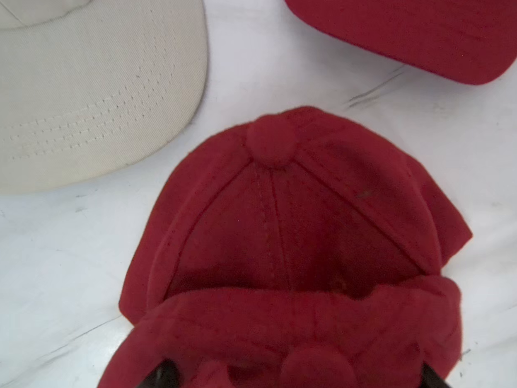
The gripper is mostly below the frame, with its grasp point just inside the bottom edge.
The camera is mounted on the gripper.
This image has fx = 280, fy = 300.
The cream fabric cap at <56, 76> is how far from the camera?
[A] 9 cm
[B] 14 cm
B
What lateral offset separates the cream fabric cap at <56, 76> from the gripper's fingertips?
[A] 12 cm left
[B] 12 cm right
A
